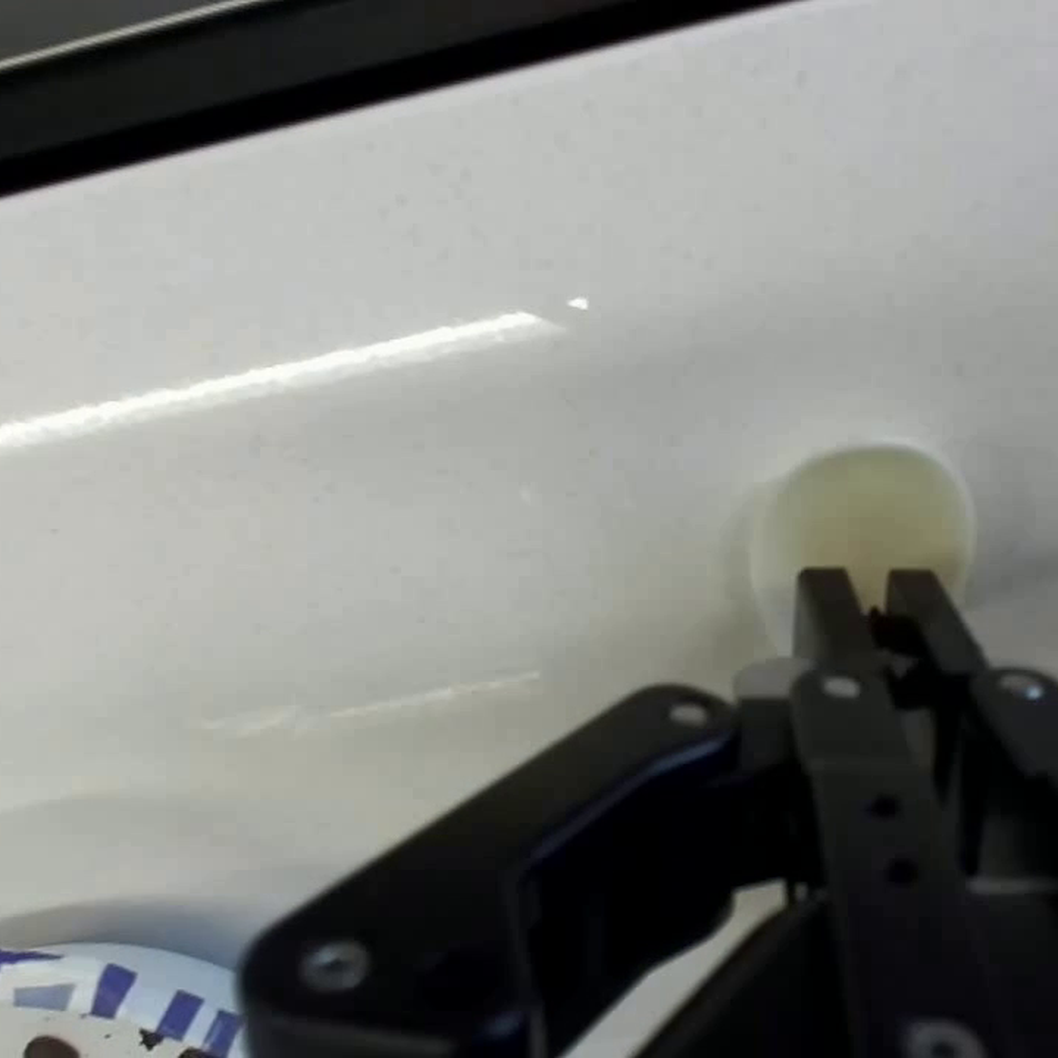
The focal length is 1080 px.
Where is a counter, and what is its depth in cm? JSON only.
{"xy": [232, 589], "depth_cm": 18.8}
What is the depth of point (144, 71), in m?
0.208
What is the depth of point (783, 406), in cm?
17.5
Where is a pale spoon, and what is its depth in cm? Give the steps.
Pixel: (873, 506)
Edge pixels: (749, 567), (971, 509)
Apparent size = √((971 - 749)² + (567 - 509)²) = 229 px
True size ≈ 3.7 cm
Distance = focal length × true size / apparent size = 1080 × 3.7 / 229 = 17.4 cm
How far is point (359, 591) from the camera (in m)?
0.188
